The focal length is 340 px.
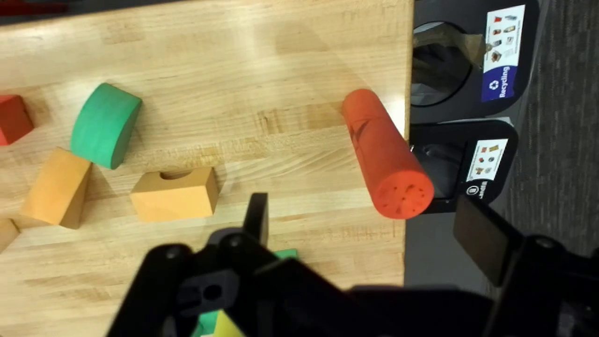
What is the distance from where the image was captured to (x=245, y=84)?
325 mm

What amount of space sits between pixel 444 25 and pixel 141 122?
0.71 m

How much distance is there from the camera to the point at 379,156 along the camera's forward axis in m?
0.22

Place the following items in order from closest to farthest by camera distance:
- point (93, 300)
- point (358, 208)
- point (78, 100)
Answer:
point (78, 100)
point (358, 208)
point (93, 300)

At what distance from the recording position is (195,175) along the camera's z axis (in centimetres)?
35.3

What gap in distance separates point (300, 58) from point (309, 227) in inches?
7.76

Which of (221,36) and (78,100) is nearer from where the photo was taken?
(221,36)

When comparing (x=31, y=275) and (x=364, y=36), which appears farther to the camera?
(x=31, y=275)

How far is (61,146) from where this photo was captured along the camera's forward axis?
352 mm

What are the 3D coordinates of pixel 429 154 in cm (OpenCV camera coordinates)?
(36.4, -3.9, 96.7)

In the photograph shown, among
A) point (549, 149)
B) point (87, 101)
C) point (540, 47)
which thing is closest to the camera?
point (87, 101)

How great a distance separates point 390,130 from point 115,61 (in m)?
0.25

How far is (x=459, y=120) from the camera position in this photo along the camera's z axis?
882mm

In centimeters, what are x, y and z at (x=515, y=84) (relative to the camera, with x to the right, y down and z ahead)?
(52.6, -20.5, 83.6)

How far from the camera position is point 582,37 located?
4.141 feet

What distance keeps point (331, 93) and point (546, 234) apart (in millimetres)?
1976

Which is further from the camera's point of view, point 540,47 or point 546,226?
point 546,226

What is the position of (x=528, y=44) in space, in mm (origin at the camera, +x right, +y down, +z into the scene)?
(524, -285, 789)

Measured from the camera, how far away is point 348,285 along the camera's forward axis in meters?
0.46

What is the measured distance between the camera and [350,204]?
394 millimetres

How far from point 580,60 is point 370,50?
56.76 inches

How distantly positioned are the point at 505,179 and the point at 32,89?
106.7 cm

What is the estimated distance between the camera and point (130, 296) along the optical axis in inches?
3.45
